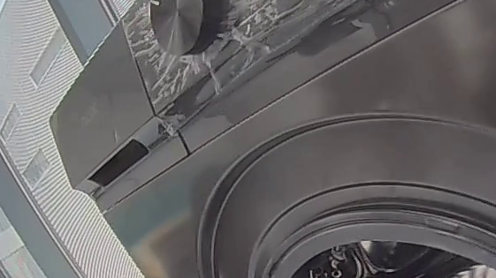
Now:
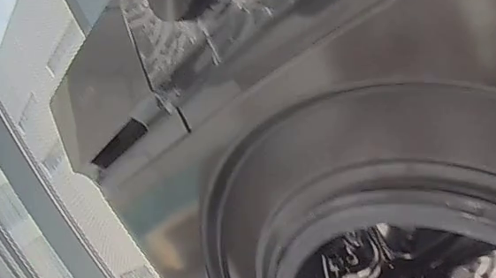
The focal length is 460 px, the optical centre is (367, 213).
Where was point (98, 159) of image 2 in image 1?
[96, 176]
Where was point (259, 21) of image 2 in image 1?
[259, 57]
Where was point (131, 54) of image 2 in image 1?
[135, 80]
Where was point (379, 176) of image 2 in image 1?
[364, 196]
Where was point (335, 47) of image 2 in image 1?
[328, 82]
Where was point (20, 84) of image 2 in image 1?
[4, 94]
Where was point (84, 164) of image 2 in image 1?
[82, 180]
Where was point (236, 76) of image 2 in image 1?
[236, 105]
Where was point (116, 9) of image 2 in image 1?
[120, 37]
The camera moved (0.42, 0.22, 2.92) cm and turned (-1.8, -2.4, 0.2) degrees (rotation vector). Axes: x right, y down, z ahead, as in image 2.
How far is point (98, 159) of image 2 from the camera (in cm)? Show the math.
Match in image 1: (96, 176)
Lens distortion: too large to triangulate
Estimated depth ~ 39.6 cm
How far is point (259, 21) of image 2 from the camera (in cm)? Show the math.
Match in image 1: (259, 57)
Lens distortion: too large to triangulate
Estimated depth ~ 23.5 cm
